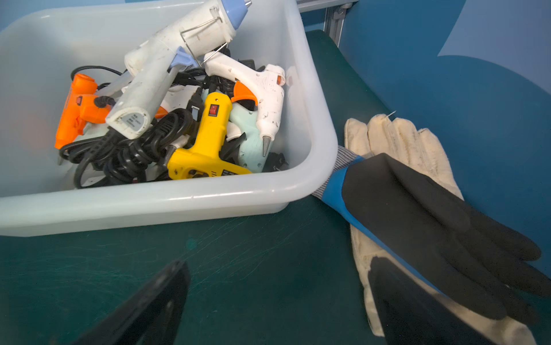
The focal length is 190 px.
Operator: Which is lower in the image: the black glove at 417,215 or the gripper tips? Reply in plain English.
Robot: In the image, the gripper tips appear lower than the black glove at 417,215.
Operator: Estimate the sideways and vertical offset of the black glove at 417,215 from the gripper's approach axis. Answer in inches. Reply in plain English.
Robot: The alignment correction needed for the black glove at 417,215 in the tool frame is 5.7 inches right and 1.8 inches down.
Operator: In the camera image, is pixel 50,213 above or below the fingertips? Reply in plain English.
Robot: In the camera image, pixel 50,213 is above the fingertips.
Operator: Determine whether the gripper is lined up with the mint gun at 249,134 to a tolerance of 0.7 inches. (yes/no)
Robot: no
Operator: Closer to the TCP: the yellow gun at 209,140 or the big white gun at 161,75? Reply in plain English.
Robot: Between the big white gun at 161,75 and the yellow gun at 209,140, the end-of-arm tool is nearest to the yellow gun.
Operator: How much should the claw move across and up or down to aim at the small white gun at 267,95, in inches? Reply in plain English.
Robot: You point straight at the small white gun at 267,95 after moving 0.6 inches left and 2.1 inches up.
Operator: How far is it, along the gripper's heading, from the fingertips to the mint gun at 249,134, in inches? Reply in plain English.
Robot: To be level with the mint gun at 249,134, the gripper must still advance 7.1 inches.
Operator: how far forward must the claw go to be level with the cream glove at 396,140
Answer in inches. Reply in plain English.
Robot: To be level with the cream glove at 396,140, the gripper must still advance 8.1 inches.
